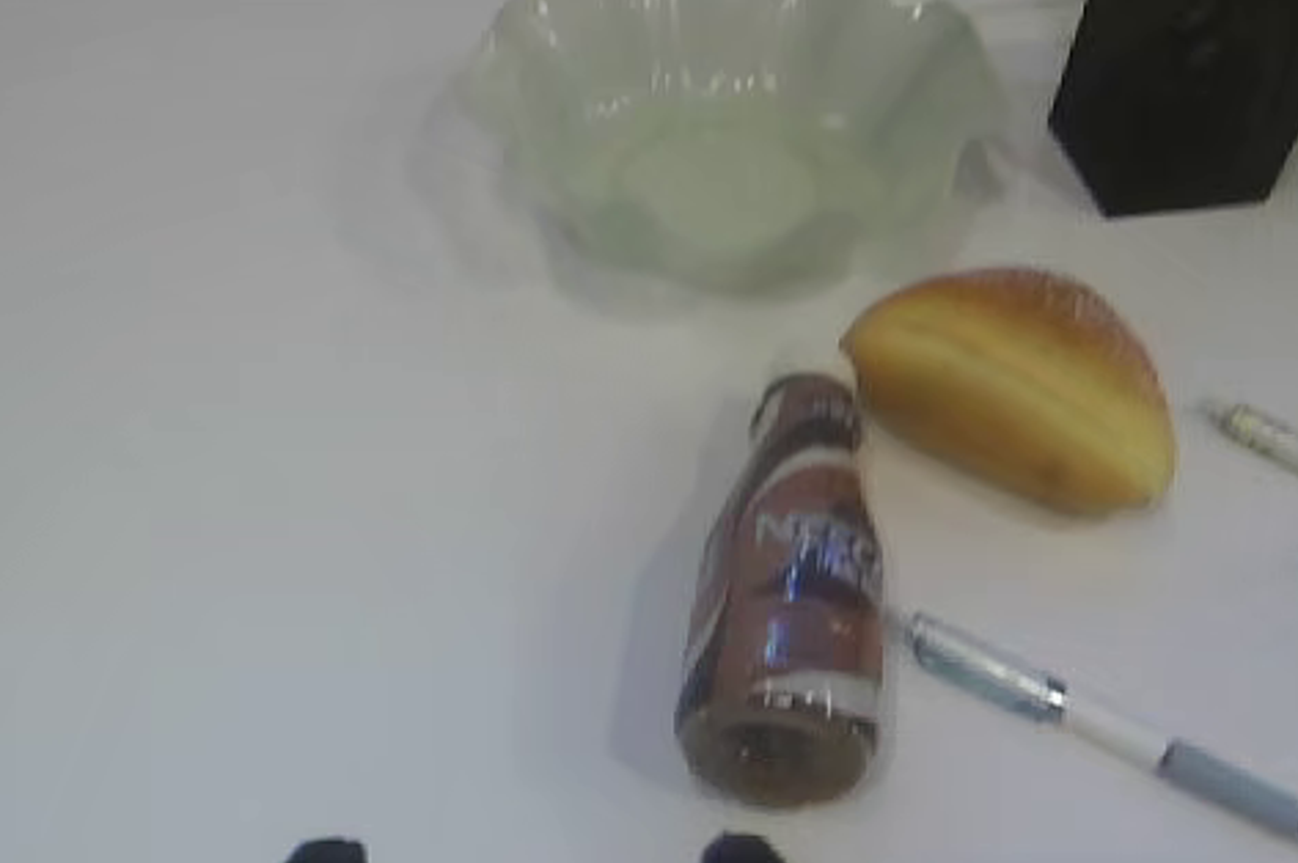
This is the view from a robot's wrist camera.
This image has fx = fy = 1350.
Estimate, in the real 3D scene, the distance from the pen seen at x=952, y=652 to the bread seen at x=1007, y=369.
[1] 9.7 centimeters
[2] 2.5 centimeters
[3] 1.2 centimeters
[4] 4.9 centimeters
[1] 9.7 centimeters
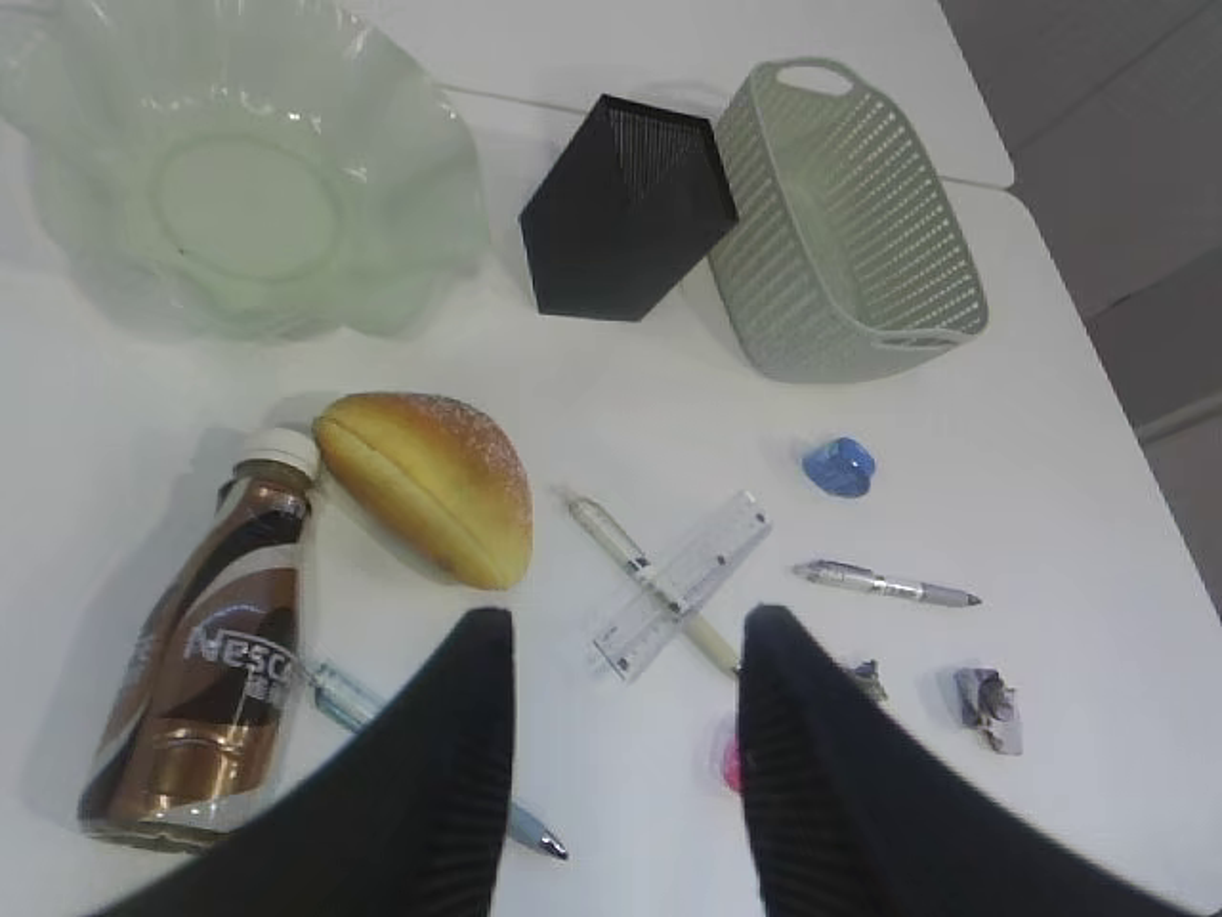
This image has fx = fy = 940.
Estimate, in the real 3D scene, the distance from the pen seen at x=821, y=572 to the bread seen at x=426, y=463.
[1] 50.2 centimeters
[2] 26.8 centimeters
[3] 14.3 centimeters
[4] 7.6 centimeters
[2] 26.8 centimeters
